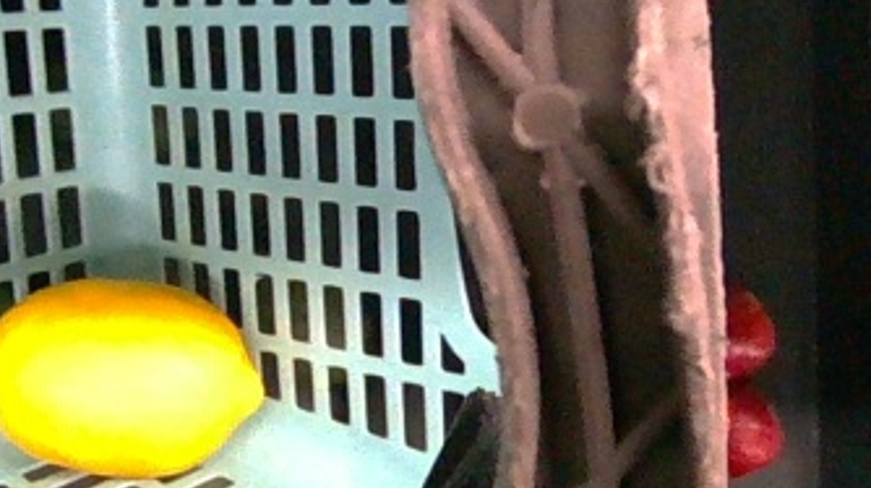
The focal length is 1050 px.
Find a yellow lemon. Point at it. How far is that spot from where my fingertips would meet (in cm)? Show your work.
Where the fingertips would meet: pixel (543, 420), depth ≈ 10.2 cm
Yellow lemon: pixel (118, 379), depth ≈ 30.8 cm
Ahead = object depth − fingertip depth = 30.8 − 10.2 = 20.6 cm
Right of the fingertips ≈ -10.8 cm
Down from the fingertips ≈ 3.2 cm
Total distance = √(ahead² + right² + down²) = √(20.6² + (-10.8)² + 3.2²) = 23.5 cm
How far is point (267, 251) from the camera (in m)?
0.333
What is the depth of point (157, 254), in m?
0.367
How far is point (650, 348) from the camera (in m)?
0.070
